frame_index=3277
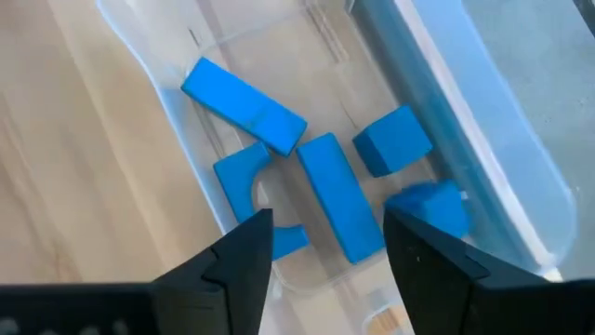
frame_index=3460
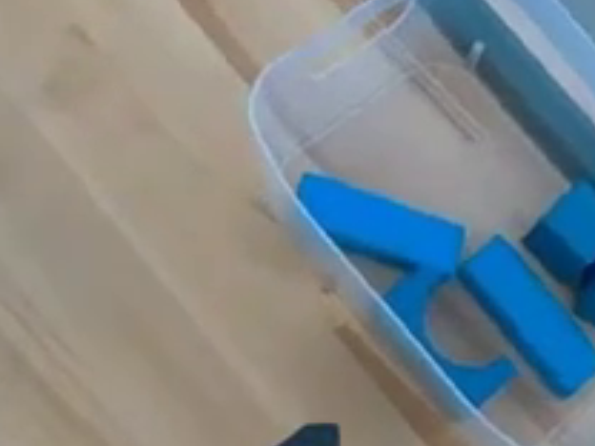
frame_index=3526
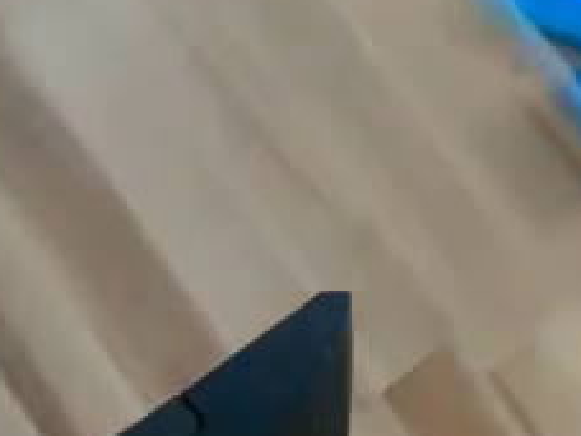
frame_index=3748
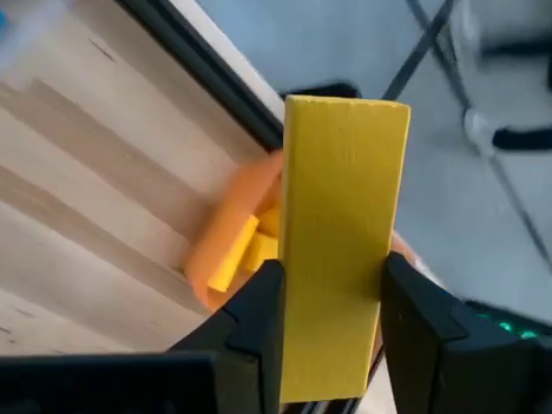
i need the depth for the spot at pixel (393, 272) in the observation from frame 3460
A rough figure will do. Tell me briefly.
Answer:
Close to 16 in.
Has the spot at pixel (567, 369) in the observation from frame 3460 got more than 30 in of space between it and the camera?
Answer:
Nope.
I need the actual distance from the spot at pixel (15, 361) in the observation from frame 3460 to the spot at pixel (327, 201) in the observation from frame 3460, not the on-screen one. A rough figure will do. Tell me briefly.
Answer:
6 in or so.
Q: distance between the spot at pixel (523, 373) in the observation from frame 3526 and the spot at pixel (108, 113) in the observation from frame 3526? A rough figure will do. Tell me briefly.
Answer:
About 9 in, straight-line.
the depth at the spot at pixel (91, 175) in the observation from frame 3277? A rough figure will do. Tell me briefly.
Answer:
I'd estimate 7 in.
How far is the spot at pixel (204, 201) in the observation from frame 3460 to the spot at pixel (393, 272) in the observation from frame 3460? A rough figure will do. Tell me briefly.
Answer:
Around 4 in.
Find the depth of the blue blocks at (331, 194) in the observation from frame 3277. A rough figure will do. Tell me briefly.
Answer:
Estimated at 7 in.
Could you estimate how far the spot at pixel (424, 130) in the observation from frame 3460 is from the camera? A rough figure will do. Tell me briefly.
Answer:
Approximately 18 in.
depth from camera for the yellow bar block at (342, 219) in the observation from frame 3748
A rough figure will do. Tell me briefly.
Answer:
Its depth is about 4 in.
